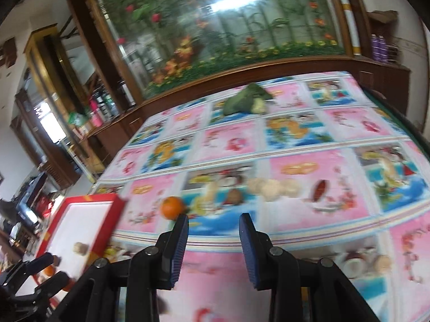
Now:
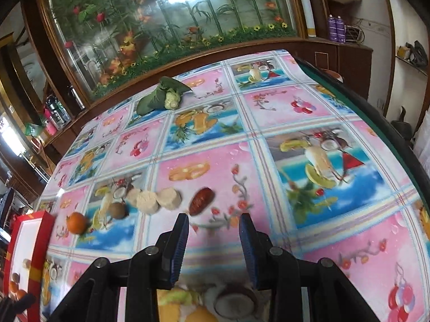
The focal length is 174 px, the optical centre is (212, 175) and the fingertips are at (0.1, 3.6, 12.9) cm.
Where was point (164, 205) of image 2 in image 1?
[290, 193]
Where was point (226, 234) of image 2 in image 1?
[343, 215]
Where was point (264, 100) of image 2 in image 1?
[341, 117]
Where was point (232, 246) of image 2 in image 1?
[347, 223]
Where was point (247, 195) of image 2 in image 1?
[350, 188]
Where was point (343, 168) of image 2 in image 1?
[403, 174]
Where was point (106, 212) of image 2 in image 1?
[214, 199]
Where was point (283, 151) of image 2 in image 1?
[365, 159]
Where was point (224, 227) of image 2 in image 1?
[340, 210]
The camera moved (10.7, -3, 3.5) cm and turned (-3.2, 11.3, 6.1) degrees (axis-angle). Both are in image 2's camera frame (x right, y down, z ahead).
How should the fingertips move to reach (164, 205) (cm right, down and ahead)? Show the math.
Match in image 1: (290, 193)
Lens distortion: too large to triangulate
Depth by eye ≈ 17.9 cm
Right of the camera ≈ -5.2 cm
Down from the camera ≈ 3.3 cm
Offset = (right, down, depth) − fingertips = (-5.2, 3.3, 17.9) − (0.1, 3.6, 12.9) = (-5.3, -0.3, 5.0) cm
Between the fingers? no
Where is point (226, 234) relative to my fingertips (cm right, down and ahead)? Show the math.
Match in image 1: (343, 215)
Lens distortion: too large to triangulate
Depth by eye ≈ 15.0 cm
Right of the camera ≈ 1.3 cm
Down from the camera ≈ 5.3 cm
Offset = (right, down, depth) − fingertips = (1.3, 5.3, 15.0) − (0.1, 3.6, 12.9) = (1.2, 1.7, 2.1) cm
Between the fingers? no
